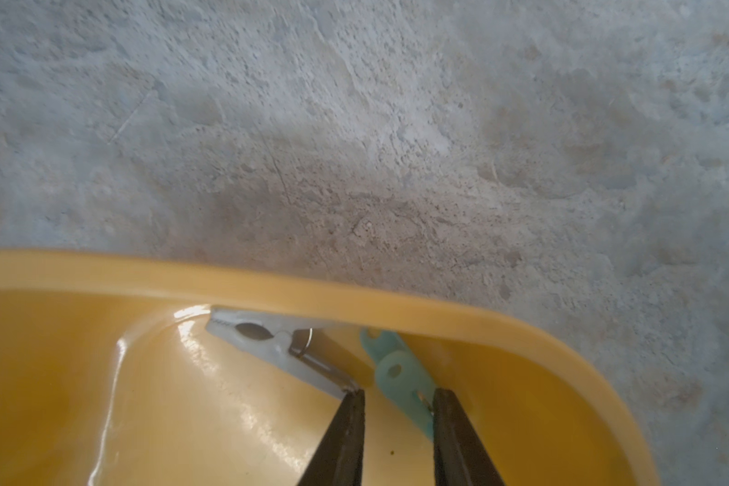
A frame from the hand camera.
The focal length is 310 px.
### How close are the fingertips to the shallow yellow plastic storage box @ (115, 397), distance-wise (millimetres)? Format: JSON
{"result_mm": 95}

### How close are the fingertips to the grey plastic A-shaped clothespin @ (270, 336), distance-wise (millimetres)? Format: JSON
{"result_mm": 46}

